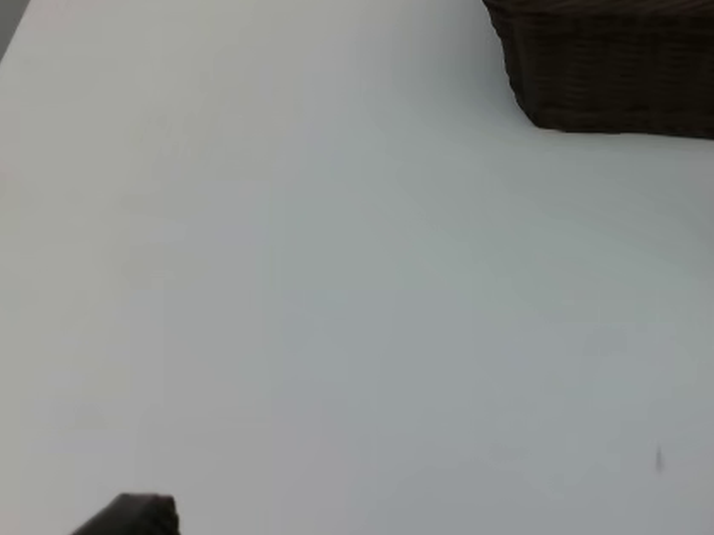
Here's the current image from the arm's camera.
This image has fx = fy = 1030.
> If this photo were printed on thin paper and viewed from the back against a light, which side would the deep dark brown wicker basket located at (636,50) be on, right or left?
left
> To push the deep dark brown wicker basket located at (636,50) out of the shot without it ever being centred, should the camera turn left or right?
left
